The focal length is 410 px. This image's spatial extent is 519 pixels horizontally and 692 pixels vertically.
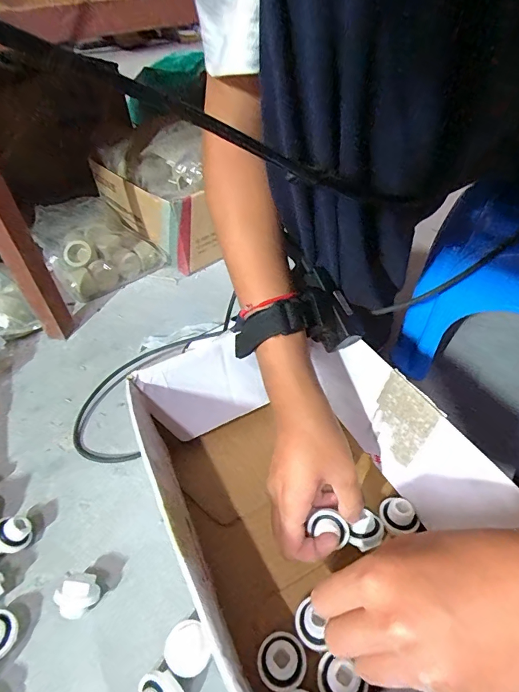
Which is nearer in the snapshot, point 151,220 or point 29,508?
point 29,508

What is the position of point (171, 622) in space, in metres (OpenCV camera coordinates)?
(-0.069, 0.217, 0.318)

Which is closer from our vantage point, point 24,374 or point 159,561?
point 159,561

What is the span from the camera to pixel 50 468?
1.372 feet

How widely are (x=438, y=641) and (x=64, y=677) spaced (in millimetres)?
280

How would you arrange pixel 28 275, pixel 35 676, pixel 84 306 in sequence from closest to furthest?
1. pixel 35 676
2. pixel 28 275
3. pixel 84 306

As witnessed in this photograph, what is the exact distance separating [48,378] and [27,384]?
2.4 cm

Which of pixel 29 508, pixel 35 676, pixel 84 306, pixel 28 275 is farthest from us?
pixel 84 306

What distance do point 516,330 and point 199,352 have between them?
1.324ft

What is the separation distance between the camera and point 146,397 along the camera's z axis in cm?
36.1

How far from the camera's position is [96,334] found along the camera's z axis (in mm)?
571

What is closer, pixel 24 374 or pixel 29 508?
pixel 29 508

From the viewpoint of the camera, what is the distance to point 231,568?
0.333m

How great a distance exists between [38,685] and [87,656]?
36mm

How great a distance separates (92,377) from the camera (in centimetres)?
51.1

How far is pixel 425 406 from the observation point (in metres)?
0.306

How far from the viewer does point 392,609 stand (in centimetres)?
18.0

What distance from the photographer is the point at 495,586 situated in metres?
0.176

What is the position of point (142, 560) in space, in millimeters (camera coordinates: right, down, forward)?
(-101, 186, 352)

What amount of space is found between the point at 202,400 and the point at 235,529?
0.120 meters

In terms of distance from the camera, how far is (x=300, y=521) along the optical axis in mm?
301

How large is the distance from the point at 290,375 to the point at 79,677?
0.888 feet

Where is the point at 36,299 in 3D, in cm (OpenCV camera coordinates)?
(-27.8, -5.8, 50.6)
